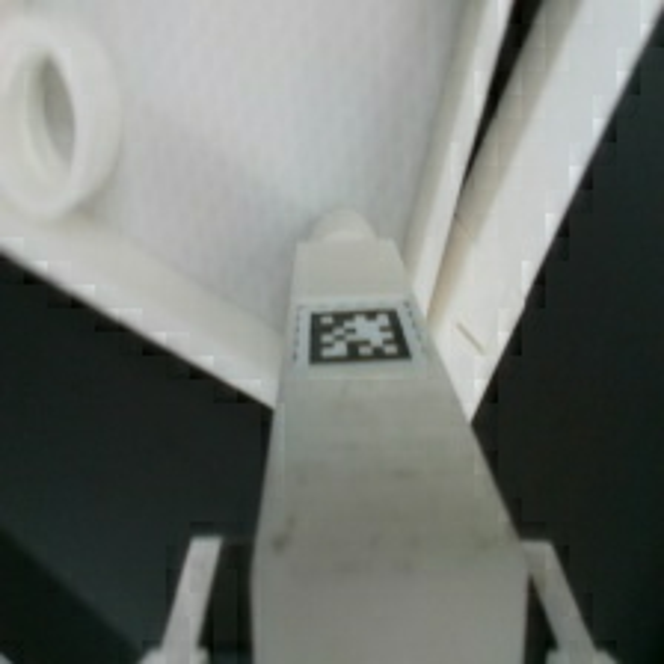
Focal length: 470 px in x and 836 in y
1. Please identify which of pixel x=626, y=96 and pixel x=90, y=603 is nearest the camera.
[A] pixel x=626, y=96 [B] pixel x=90, y=603
A
2. Estimate how far from the lens pixel x=321, y=155 is.
[A] 24 mm [B] 90 mm [C] 173 mm [D] 47 mm
C
3. Range to pixel x=413, y=203?
[A] 103 mm [B] 176 mm
B
4. Distance, pixel x=90, y=603 to pixel x=7, y=306?
[A] 80 mm [B] 52 mm
A
